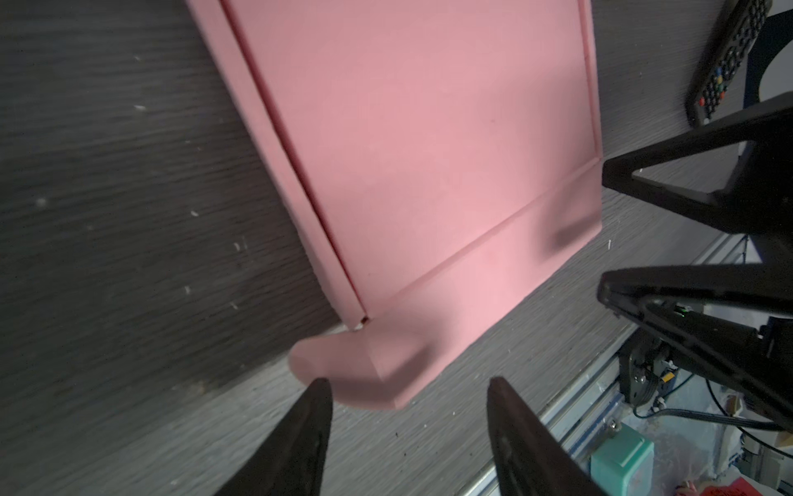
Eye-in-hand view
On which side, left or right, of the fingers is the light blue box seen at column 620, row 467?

Right.

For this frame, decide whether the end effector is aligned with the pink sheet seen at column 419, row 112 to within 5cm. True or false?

False.

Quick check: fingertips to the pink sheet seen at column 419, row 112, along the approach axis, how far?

Approx. 3.7cm.

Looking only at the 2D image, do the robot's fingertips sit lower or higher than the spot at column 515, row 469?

Higher.

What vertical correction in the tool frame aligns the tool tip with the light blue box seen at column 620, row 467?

20.1cm down.

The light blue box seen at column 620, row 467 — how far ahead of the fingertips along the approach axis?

Approx. 7.3cm.

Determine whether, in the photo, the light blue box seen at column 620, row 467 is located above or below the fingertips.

Below.

